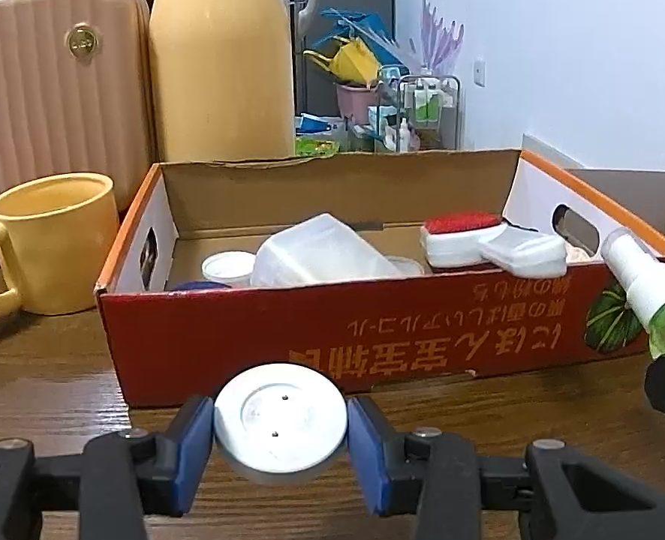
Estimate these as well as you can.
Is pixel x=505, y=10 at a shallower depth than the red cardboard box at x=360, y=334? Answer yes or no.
No.

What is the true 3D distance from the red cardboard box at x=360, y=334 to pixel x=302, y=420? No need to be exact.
~13 centimetres

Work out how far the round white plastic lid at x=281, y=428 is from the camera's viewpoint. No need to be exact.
I'd estimate 15 centimetres.

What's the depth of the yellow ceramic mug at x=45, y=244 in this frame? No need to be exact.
Somewhere near 33 centimetres.

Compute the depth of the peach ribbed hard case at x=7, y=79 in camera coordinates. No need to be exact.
Around 43 centimetres.

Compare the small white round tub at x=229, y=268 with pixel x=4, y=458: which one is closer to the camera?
Should be pixel x=4, y=458.

